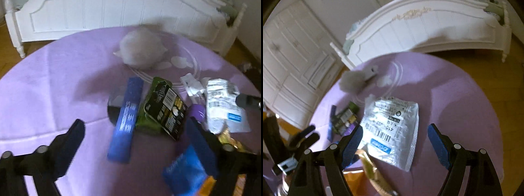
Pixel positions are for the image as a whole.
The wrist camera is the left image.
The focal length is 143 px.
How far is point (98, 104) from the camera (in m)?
0.174
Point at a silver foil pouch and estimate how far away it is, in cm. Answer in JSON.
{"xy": [222, 105], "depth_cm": 17.8}
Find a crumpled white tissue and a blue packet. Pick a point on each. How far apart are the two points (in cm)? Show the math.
Crumpled white tissue: pixel (140, 51), depth ~ 19.7 cm
Blue packet: pixel (185, 172), depth ~ 9.9 cm
Offset across the image ~ 12.6 cm
Depth offset = 19.7 - 9.9 = 9.8 cm
Straight-line distance = sqrt(offset across the image**2 + depth offset**2) = sqrt(12.6**2 + 9.8**2) = 16.0 cm
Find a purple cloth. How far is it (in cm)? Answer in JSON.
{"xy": [35, 94], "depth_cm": 16.0}
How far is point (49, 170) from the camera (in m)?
0.053
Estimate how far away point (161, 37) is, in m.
0.299
